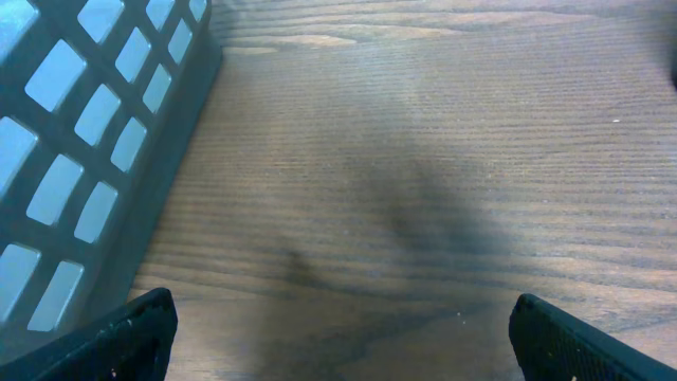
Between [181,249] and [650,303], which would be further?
[181,249]

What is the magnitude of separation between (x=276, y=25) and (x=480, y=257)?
228 millimetres

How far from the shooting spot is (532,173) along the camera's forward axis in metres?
0.18

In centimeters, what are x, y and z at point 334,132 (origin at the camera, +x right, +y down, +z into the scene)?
(-0.3, -3.7, 21.4)

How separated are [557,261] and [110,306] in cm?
22.2

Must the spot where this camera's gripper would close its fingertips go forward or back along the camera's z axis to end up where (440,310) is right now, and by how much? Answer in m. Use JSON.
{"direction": "forward", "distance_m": 0.063}

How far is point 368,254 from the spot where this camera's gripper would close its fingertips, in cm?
8.2

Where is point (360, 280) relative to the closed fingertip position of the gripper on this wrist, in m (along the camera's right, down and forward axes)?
(0.011, 0.010, 0.075)

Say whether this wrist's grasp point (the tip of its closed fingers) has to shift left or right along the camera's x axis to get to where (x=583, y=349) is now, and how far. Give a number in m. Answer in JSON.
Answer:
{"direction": "right", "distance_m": 0.049}

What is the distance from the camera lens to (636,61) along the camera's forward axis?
20.4 centimetres

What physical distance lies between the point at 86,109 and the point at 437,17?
0.23 m

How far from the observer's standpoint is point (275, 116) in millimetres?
228

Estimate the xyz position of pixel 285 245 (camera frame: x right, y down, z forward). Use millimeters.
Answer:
(-30, 29, 185)

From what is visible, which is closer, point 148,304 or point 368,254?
point 148,304

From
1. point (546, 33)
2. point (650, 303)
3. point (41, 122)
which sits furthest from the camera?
point (546, 33)

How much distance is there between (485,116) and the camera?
0.665ft

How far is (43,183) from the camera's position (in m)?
0.13

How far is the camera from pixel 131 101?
16.4 cm

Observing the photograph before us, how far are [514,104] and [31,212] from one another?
23.7 cm

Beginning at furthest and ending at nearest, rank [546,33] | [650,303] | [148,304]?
[546,33], [650,303], [148,304]

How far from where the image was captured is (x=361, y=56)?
0.791 ft

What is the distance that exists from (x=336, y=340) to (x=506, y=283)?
3.29 inches

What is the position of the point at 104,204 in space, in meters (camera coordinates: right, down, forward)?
(-0.108, 0.006, 0.156)

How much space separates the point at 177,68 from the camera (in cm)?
19.7

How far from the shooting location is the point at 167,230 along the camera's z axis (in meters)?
0.20

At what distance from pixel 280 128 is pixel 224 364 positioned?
138 millimetres

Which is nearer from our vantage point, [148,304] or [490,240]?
[148,304]
